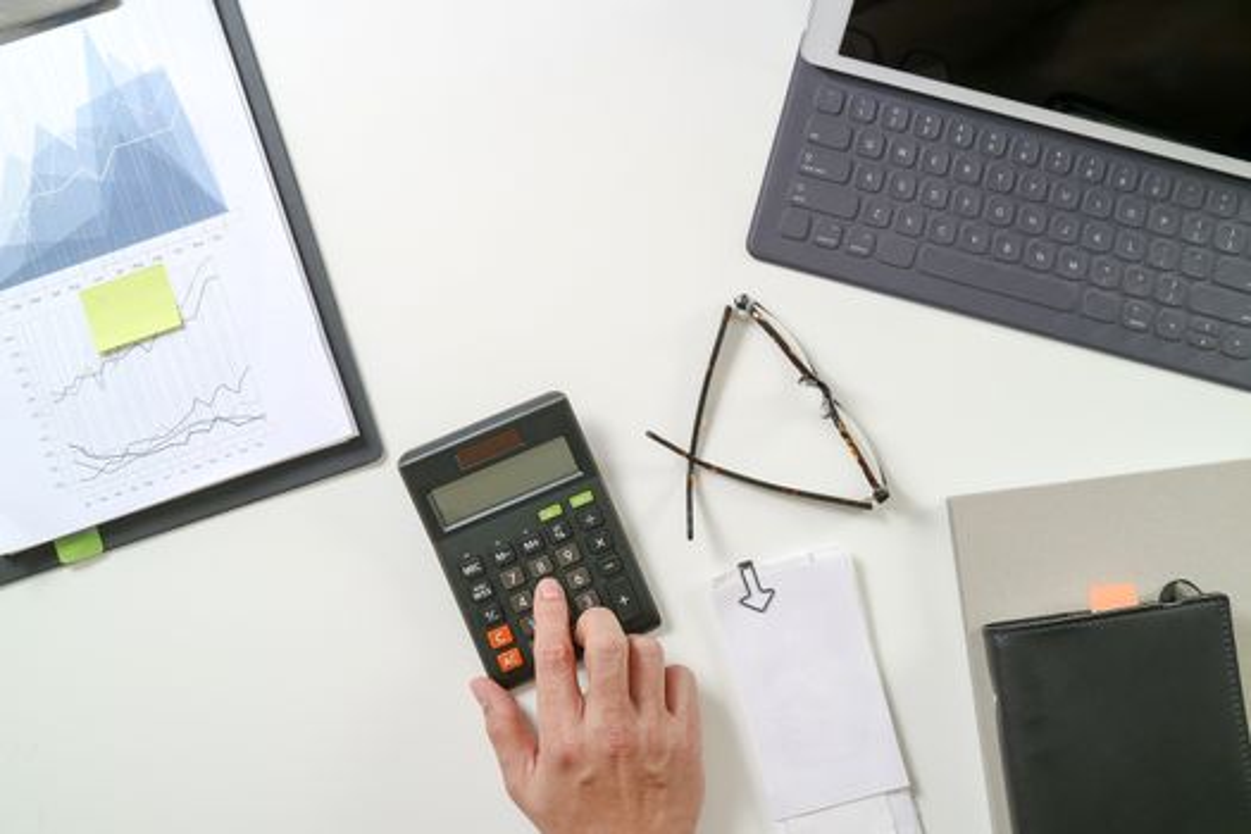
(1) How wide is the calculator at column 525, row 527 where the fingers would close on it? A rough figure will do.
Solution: 10 cm
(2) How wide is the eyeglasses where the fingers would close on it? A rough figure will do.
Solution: 12 cm
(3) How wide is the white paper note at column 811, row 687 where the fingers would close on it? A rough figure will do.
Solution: 8 cm
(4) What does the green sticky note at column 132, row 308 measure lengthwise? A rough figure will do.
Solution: 5 cm
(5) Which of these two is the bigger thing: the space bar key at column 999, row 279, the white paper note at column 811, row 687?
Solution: the white paper note
